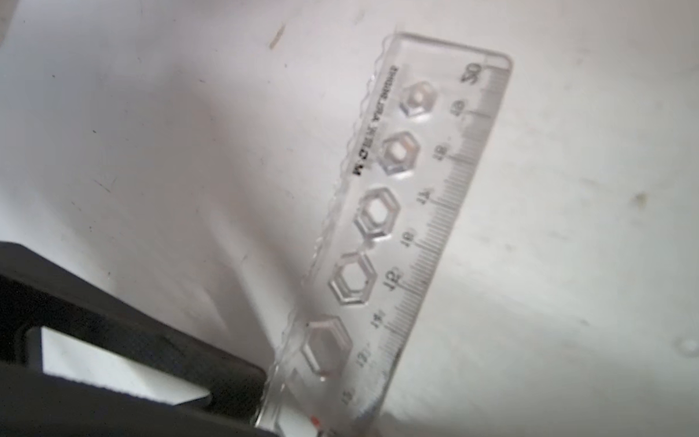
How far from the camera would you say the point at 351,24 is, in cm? 10.5 cm.
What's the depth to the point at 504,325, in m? It's about 0.080 m away.
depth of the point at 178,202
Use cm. Roughly 12.7 cm from the viewpoint.
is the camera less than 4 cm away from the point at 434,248 no
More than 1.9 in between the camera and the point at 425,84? yes
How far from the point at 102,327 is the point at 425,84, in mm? It's about 93 mm.
